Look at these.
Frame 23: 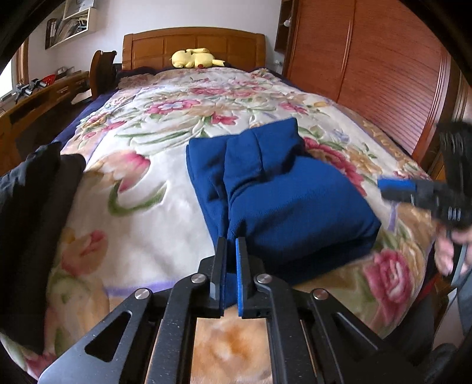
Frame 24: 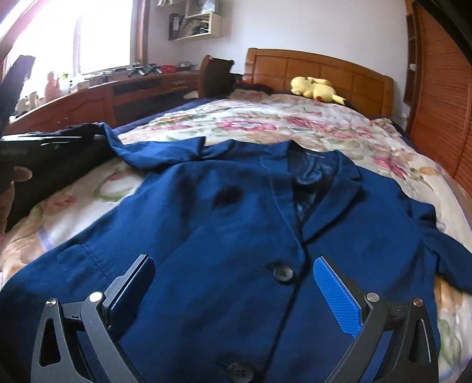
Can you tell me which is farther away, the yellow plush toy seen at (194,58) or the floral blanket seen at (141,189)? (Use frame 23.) The yellow plush toy.
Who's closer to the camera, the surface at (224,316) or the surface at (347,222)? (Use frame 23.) The surface at (224,316).
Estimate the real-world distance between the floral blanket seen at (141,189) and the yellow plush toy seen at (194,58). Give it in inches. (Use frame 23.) 58.6 inches.
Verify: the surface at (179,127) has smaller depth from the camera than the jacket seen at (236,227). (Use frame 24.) No.
